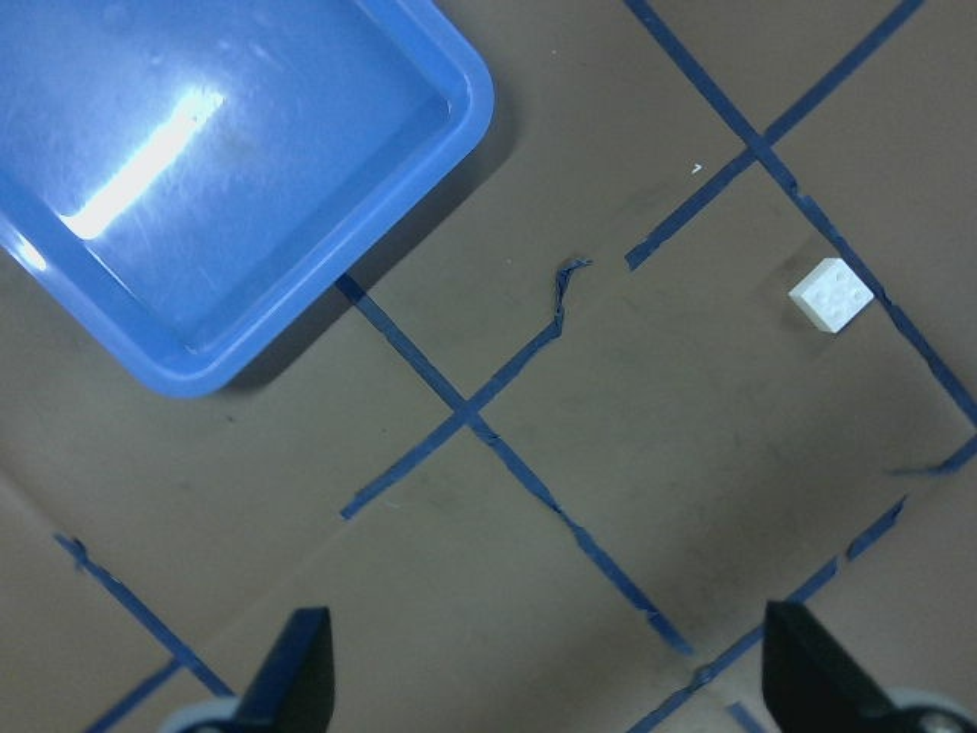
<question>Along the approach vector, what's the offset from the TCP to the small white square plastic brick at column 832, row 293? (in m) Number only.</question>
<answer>0.268</answer>
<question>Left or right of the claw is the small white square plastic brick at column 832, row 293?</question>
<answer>right</answer>
